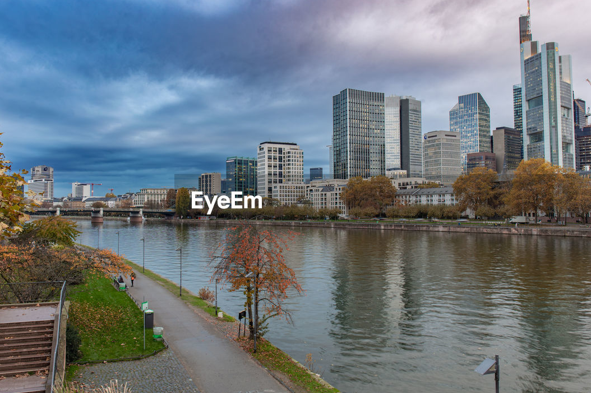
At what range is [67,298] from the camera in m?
27.5

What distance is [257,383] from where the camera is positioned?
16.1 m

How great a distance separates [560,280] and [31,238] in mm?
50354

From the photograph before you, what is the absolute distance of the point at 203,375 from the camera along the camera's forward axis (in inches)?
660

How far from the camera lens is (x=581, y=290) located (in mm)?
38302

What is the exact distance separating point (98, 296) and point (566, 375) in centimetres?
2950

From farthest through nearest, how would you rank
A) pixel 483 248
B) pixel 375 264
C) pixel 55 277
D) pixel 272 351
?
pixel 483 248 > pixel 375 264 > pixel 55 277 > pixel 272 351

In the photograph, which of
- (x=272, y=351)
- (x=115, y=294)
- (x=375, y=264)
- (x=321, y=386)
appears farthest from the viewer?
(x=375, y=264)

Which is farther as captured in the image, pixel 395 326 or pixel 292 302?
pixel 292 302

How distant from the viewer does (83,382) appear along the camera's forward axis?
1587cm

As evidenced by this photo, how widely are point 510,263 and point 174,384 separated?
167 feet

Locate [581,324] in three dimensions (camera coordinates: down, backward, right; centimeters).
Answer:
(837, -2797, 1863)

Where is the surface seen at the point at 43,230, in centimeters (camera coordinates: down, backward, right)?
(304, -3670, -2243)

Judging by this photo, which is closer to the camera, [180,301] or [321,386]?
[321,386]

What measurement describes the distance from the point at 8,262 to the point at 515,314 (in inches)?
1374

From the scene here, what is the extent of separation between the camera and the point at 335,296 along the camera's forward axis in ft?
118

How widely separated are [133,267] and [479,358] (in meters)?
40.5

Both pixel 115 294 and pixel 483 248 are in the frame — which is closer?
pixel 115 294

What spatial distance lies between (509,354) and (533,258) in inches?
1725

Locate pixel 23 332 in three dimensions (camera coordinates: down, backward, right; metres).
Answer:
(5.91, -17.78, -11.75)

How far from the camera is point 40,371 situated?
16.0m

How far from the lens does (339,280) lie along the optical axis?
43528mm

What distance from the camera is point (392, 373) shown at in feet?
64.9
